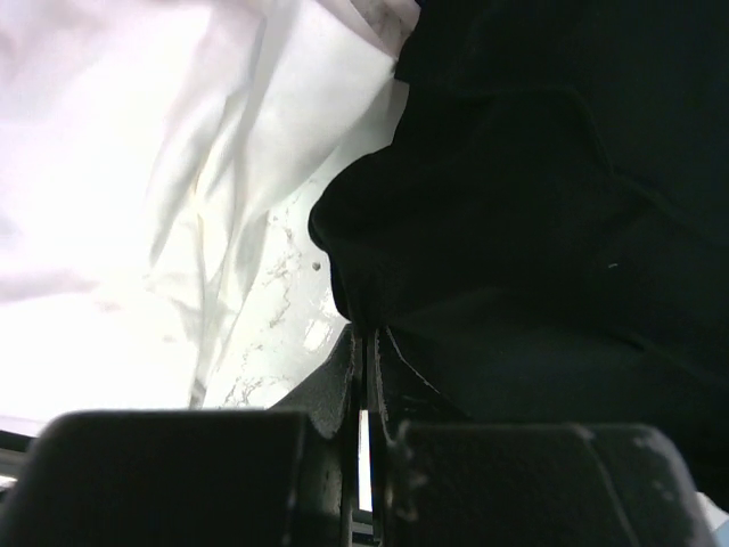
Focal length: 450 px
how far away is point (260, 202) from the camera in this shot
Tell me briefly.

The depth of point (260, 202) is 20.2 cm.

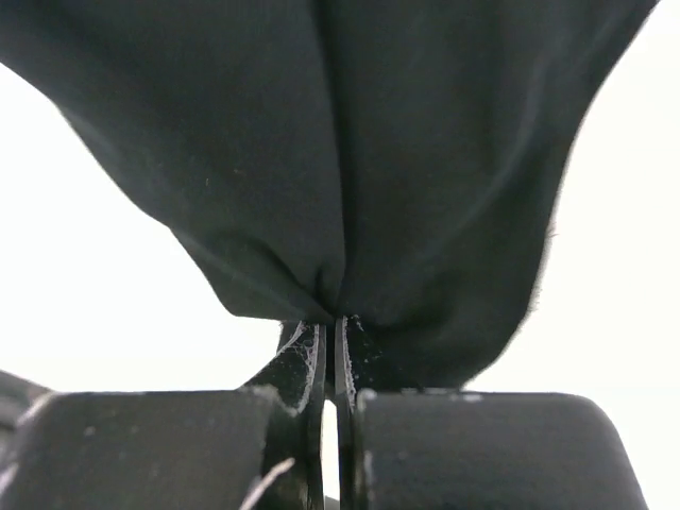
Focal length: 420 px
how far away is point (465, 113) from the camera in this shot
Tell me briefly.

The depth of point (465, 113) is 15.6 cm.

